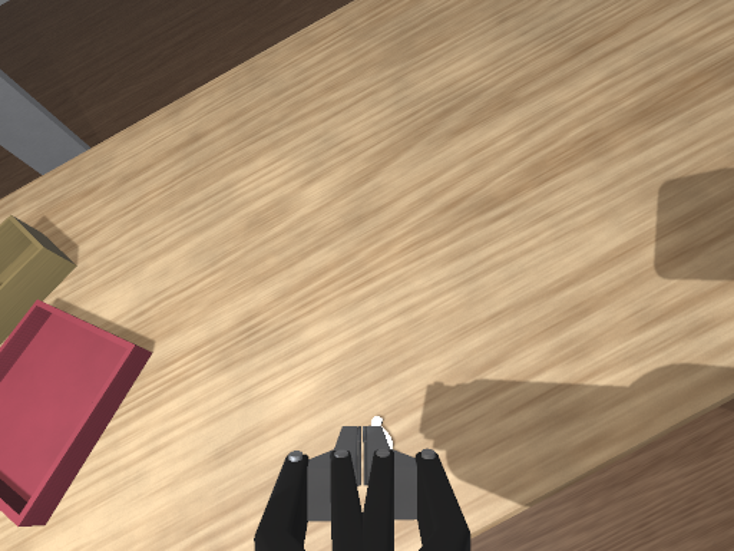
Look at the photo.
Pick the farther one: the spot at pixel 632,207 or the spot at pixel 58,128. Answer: the spot at pixel 58,128
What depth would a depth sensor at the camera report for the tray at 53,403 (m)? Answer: approx. 0.310 meters
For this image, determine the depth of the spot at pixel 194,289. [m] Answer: approx. 0.330 meters
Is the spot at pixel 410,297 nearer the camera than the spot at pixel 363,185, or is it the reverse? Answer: the spot at pixel 410,297
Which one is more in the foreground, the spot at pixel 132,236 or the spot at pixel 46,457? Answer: the spot at pixel 46,457
